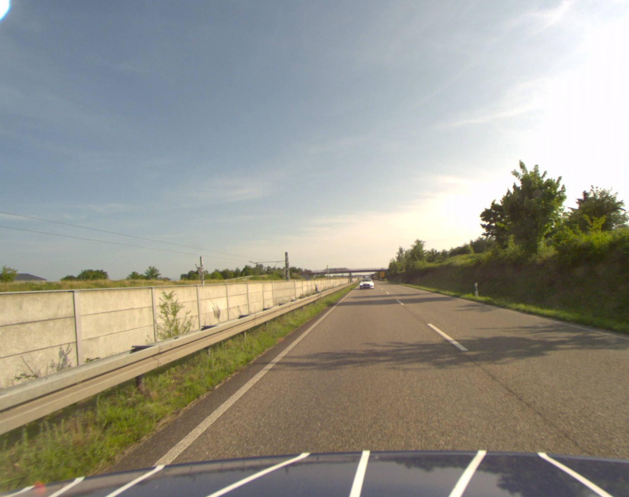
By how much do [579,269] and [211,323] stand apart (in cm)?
2418

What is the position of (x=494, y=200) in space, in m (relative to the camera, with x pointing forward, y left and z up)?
(30.44, -17.06, 4.51)

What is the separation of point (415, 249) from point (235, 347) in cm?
7231

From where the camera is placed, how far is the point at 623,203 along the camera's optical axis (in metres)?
31.2

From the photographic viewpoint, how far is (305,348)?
820 centimetres

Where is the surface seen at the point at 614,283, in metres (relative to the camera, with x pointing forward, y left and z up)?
(12.20, -12.30, -1.40)

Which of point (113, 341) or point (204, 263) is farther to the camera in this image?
point (204, 263)

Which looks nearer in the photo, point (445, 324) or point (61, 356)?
point (445, 324)

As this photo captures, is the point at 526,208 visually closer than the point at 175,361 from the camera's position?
No

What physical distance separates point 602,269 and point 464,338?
11194 mm

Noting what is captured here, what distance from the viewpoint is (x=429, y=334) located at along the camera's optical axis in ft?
29.9

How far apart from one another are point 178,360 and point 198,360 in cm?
106

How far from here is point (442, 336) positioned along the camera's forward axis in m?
8.49

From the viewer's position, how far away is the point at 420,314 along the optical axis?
44.6 ft

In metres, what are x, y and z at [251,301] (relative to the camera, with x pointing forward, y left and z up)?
(35.42, 5.91, -5.46)

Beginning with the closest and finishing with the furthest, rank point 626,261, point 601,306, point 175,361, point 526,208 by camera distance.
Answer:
point 175,361
point 601,306
point 626,261
point 526,208

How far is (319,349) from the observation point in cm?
804

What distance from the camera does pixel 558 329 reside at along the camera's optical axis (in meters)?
8.49

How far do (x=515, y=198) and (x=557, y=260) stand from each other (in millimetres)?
6656

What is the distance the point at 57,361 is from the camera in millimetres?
14198

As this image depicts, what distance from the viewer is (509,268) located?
24.9 meters

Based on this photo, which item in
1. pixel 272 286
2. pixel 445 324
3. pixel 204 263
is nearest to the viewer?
pixel 445 324

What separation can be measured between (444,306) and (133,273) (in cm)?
8541
